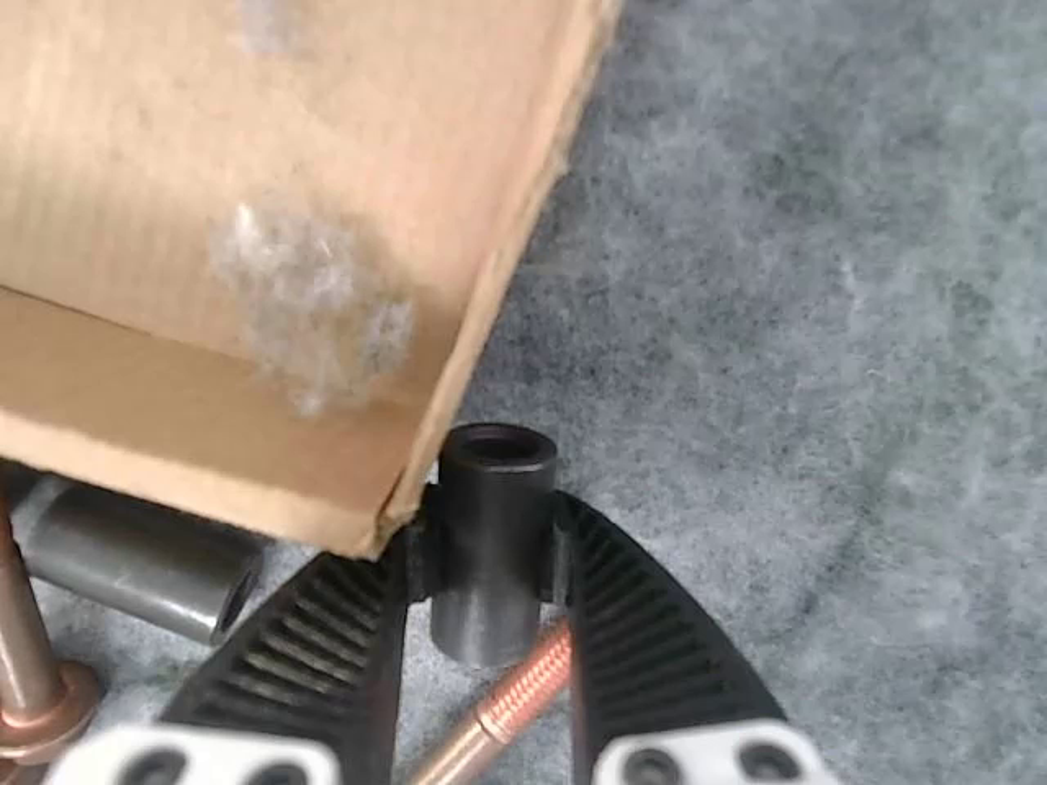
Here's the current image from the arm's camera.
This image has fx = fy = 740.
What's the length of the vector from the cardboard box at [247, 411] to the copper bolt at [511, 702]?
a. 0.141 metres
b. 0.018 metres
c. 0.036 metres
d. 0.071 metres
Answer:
d
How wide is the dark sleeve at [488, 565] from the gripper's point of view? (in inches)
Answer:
0.8 inches
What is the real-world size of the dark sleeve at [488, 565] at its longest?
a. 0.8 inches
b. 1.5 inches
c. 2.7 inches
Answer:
b
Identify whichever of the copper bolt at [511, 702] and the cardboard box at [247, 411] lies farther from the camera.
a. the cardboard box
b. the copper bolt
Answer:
b
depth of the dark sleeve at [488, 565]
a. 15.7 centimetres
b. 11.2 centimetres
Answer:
b
